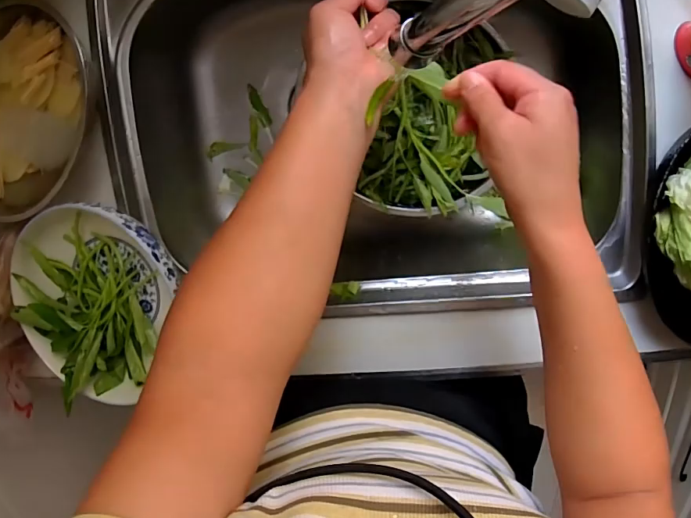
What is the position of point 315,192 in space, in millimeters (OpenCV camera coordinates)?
(-19, -43, 308)

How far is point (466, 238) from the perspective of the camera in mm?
567

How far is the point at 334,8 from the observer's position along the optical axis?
1.048 feet

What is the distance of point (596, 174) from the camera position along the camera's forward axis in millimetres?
531

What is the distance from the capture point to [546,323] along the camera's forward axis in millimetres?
297

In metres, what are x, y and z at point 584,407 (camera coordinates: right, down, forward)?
(0.156, 0.092, 0.273)

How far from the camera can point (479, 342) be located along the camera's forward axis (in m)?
0.495

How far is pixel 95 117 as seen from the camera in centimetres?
45.1

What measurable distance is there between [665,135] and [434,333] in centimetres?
33.5

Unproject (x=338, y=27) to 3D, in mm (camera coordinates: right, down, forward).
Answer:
(-4, -169, 320)

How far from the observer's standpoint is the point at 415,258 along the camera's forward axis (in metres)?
0.560

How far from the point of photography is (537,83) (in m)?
0.259

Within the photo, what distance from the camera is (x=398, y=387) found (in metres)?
0.535
